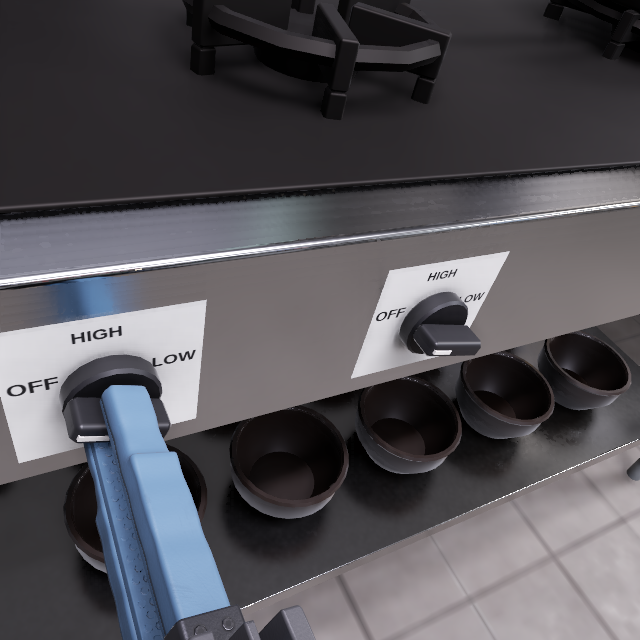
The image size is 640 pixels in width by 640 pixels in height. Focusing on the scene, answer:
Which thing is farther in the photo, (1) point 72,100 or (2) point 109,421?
(1) point 72,100

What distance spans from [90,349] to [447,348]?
0.180m

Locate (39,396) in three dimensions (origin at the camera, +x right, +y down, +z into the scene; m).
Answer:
(-0.118, 0.032, 0.239)

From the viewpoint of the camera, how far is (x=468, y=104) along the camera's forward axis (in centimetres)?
41.1

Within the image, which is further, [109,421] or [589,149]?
[589,149]

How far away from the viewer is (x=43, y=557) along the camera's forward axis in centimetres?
67.5

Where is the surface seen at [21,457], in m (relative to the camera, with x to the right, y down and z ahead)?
(-0.137, 0.063, 0.260)

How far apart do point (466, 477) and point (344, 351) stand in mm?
644

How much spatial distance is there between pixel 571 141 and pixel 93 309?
1.120 feet

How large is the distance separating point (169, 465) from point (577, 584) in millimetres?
1050

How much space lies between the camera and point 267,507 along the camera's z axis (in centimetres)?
71.6

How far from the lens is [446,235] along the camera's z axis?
289 mm

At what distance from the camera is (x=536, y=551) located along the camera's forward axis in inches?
41.37

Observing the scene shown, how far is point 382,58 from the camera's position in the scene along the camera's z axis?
0.331m

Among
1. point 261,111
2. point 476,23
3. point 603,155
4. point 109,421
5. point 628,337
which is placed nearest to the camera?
point 109,421

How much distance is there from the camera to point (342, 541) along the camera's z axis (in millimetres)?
765

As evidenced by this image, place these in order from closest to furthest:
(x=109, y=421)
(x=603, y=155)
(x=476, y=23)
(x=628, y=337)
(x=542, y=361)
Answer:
1. (x=109, y=421)
2. (x=603, y=155)
3. (x=476, y=23)
4. (x=542, y=361)
5. (x=628, y=337)

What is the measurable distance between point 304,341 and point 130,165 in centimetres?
12.0

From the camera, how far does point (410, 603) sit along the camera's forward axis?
0.934 m

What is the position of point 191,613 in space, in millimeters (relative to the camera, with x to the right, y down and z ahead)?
(-39, 89, 171)

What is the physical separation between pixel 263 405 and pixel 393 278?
0.337 feet

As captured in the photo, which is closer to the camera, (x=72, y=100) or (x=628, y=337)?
(x=72, y=100)

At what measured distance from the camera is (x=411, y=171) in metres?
0.313
